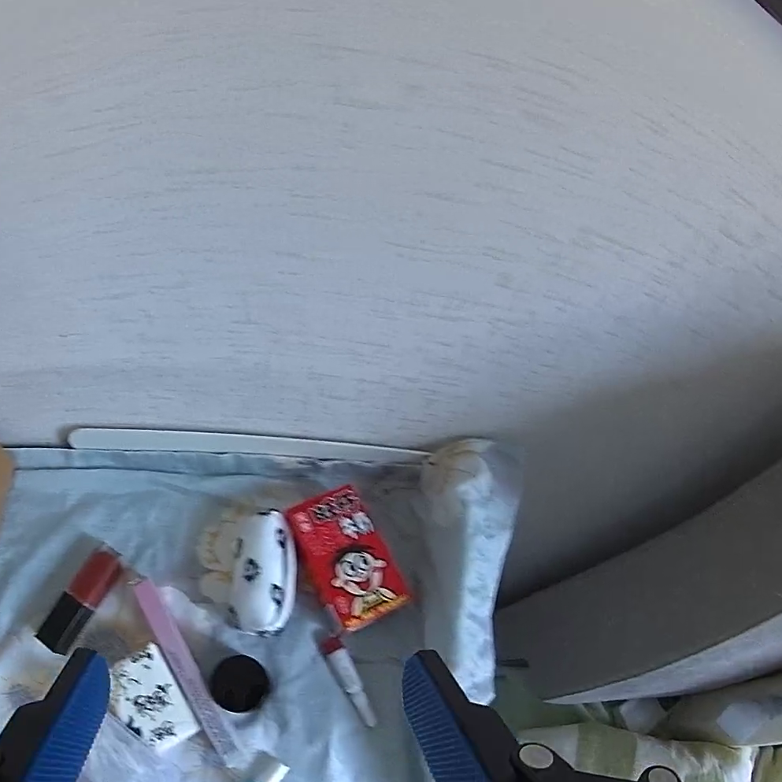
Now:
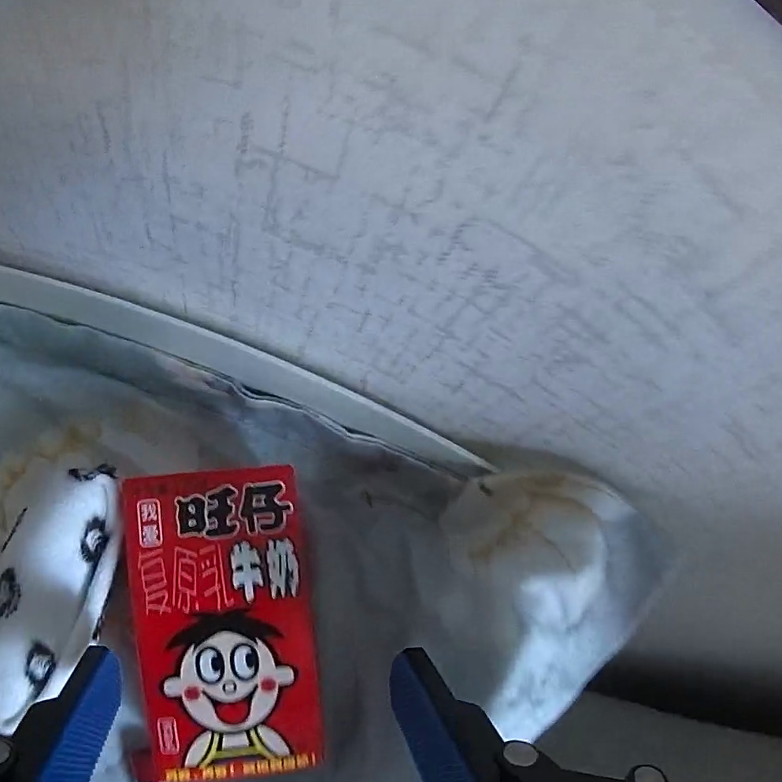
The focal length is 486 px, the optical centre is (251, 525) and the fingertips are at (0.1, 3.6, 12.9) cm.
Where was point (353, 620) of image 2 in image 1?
[401, 547]
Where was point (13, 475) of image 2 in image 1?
[214, 534]
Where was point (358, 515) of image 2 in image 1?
[384, 500]
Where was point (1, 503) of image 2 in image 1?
[211, 550]
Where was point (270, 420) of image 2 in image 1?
[329, 472]
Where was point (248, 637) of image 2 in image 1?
[360, 552]
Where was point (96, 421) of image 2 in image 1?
[250, 497]
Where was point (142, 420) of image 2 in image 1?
[272, 491]
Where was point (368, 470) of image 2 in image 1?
[380, 479]
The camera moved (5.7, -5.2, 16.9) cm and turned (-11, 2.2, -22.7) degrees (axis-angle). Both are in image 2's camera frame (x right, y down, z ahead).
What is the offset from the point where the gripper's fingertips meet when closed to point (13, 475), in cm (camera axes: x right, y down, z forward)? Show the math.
Same point in image 1: (214, 534)
Lens distortion: too large to triangulate
Depth by eye ~ 14.4 cm
Right of the camera ~ -7.7 cm
Down from the camera ~ -1.6 cm
Offset = (right, down, depth) - fingertips = (-7.7, -1.6, 14.4) - (0.1, 3.6, 12.9) = (-7.8, -5.2, 1.5) cm
Between the fingers? no
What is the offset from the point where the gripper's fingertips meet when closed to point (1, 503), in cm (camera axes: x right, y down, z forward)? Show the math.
Same point in image 1: (211, 550)
Lens distortion: too large to triangulate
Depth by eye ~ 14.2 cm
Right of the camera ~ -8.1 cm
Down from the camera ~ -0.7 cm
Offset = (right, down, depth) - fingertips = (-8.1, -0.7, 14.2) - (0.1, 3.6, 12.9) = (-8.2, -4.3, 1.3) cm
Between the fingers? no
